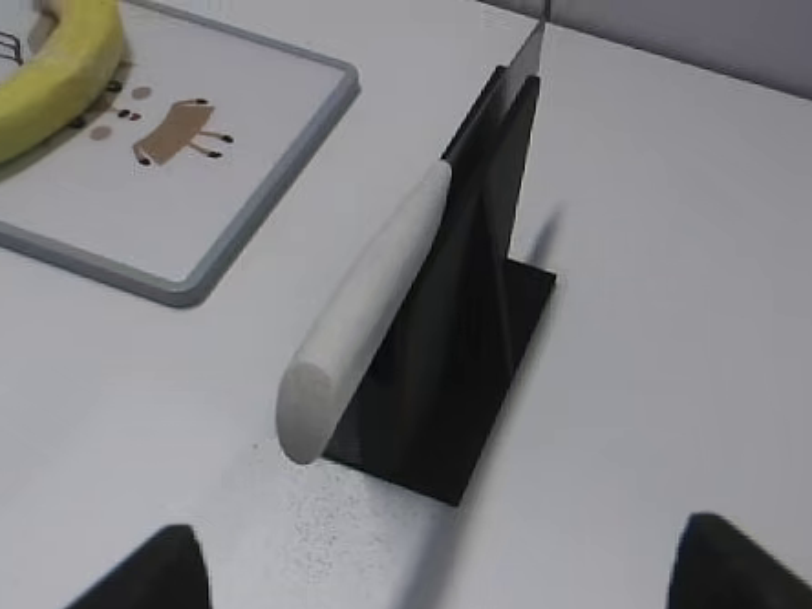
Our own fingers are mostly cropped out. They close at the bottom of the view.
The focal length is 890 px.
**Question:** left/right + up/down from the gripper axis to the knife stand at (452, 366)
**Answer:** right 0.8 cm, then down 8.5 cm

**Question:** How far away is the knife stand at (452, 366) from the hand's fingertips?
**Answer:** around 30.5 cm

